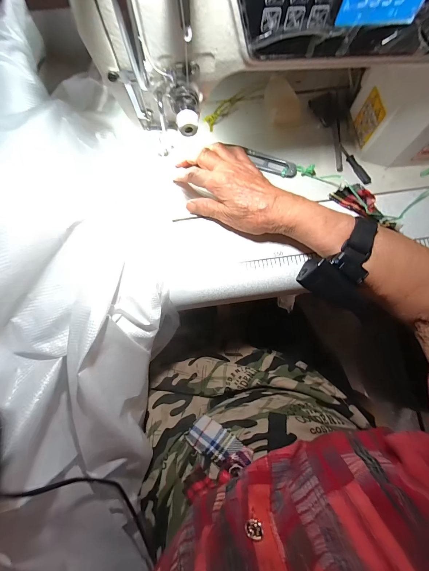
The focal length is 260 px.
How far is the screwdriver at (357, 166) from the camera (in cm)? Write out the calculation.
Opposite edges: (340, 143), (370, 183)
Actual size parallel to the image plane ≈ 6.6 cm
Size in pixels = √((370 − 340)² + (183 − 143)²) = 50 px
Depth = focal length × actual size / size in pixels = 260 × 6.6 / 50 = 34.3 cm
